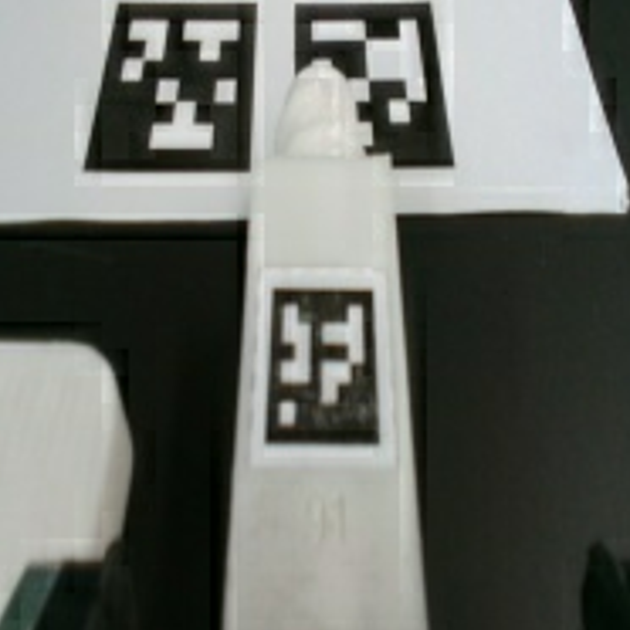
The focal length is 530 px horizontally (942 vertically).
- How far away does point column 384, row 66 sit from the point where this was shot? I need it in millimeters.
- 178 millimeters.
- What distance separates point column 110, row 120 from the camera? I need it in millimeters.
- 168 millimeters.
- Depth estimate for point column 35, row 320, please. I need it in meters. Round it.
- 0.14 meters.
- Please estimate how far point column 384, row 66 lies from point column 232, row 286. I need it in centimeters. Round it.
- 7 centimeters.
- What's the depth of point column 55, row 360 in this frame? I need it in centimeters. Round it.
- 11 centimeters.
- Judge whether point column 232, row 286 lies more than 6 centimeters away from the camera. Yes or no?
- Yes.
